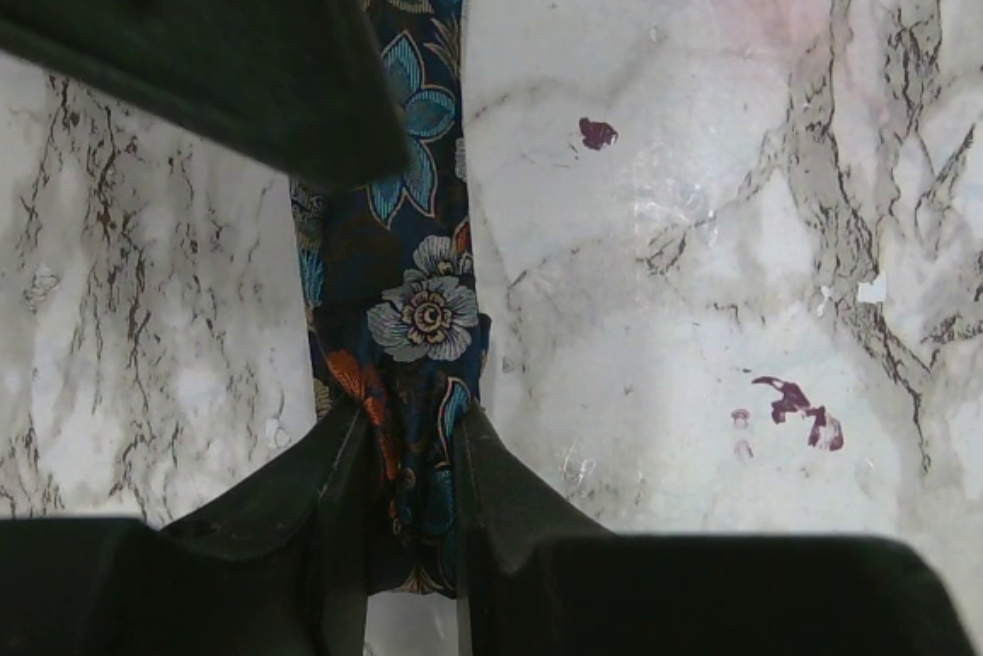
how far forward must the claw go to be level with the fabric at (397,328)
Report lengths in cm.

1.0 cm

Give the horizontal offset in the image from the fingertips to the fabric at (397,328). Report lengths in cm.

left: 0.3 cm

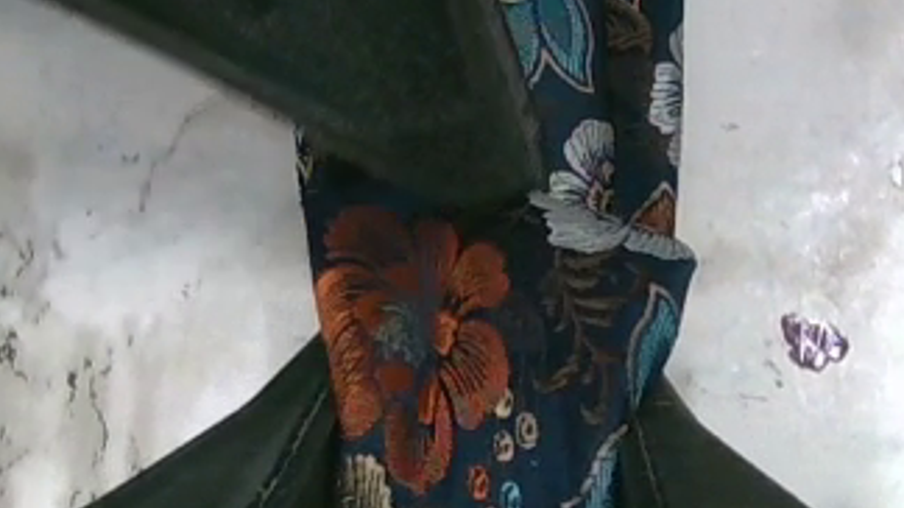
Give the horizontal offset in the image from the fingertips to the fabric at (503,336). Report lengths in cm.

right: 0.3 cm

